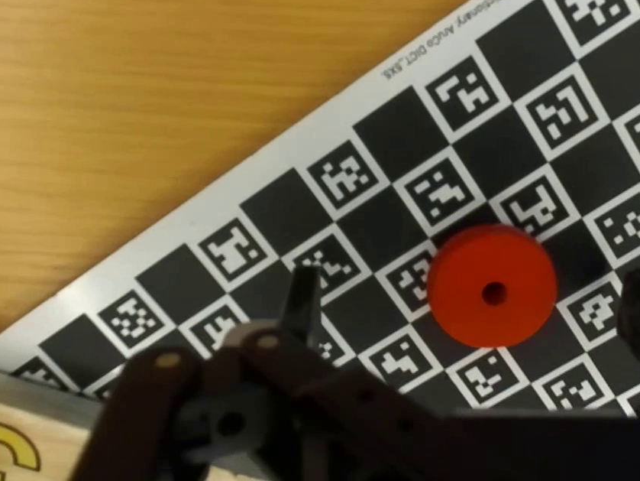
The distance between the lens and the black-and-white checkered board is sixteen centimetres.
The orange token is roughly four centimetres across.
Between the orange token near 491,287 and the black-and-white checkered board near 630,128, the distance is six centimetres.
